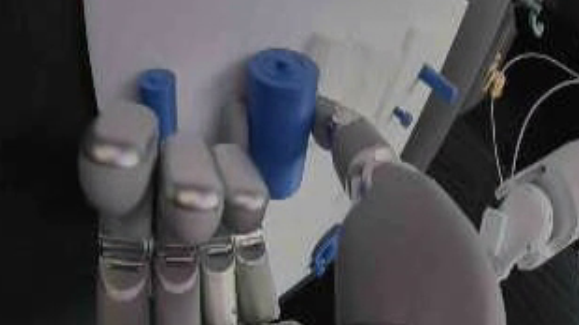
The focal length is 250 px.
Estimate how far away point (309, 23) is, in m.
0.122
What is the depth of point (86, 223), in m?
0.104
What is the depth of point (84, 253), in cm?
11.1
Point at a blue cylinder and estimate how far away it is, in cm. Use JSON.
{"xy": [281, 86], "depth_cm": 10.2}
